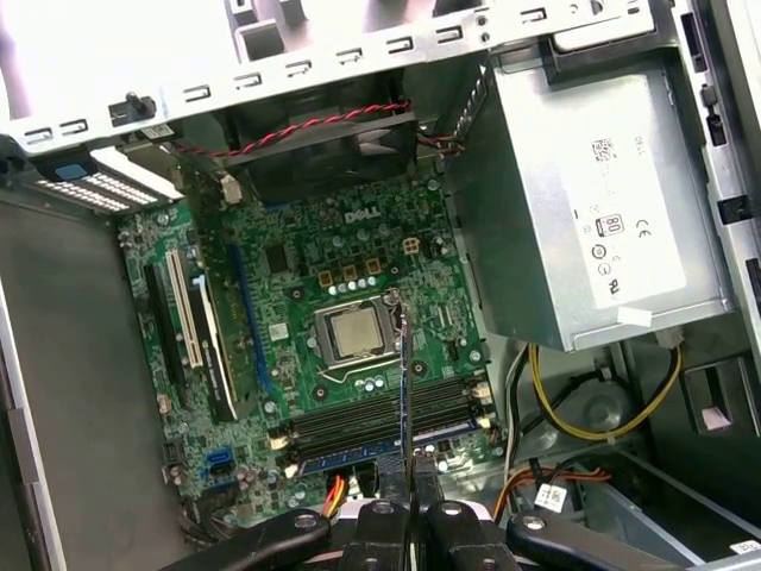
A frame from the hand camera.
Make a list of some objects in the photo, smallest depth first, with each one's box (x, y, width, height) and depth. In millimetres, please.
1. black cooling fan: [225, 112, 192, 93]; 246 mm
2. metal computer case: [0, 11, 757, 559]; 282 mm
3. yellow cable: [529, 345, 154, 96]; 317 mm
4. green expansion card: [119, 168, 377, 358]; 350 mm

